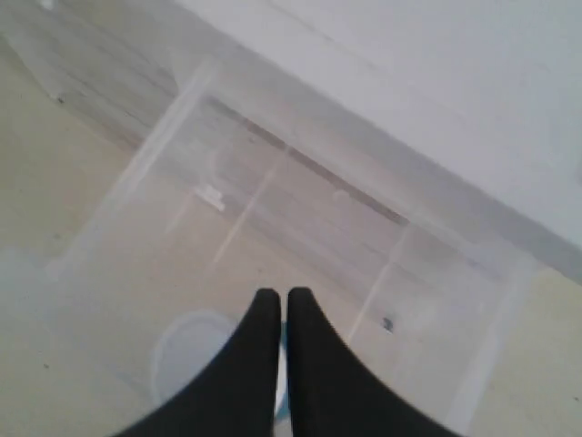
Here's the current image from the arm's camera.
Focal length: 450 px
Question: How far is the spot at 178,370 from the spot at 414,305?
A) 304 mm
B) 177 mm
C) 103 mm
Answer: B)

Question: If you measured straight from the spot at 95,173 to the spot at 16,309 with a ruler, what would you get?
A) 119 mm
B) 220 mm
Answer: A)

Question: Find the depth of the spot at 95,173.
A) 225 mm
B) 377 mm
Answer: B)

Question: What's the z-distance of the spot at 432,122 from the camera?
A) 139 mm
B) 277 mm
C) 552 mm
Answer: A)

